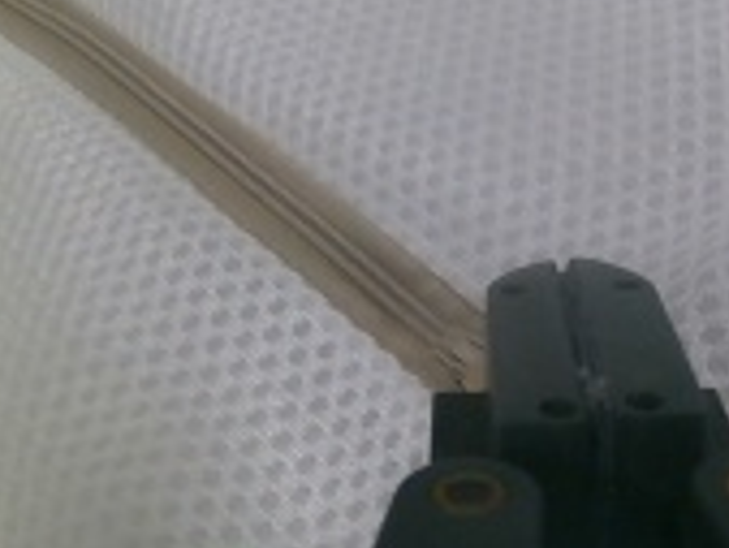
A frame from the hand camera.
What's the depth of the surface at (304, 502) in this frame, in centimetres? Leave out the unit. 12.4
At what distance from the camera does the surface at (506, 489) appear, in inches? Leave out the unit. 2.8
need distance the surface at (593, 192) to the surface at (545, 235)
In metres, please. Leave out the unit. 0.012
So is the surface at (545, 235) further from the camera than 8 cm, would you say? Yep
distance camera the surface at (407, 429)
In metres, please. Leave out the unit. 0.129
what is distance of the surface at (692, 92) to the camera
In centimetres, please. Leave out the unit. 16.8
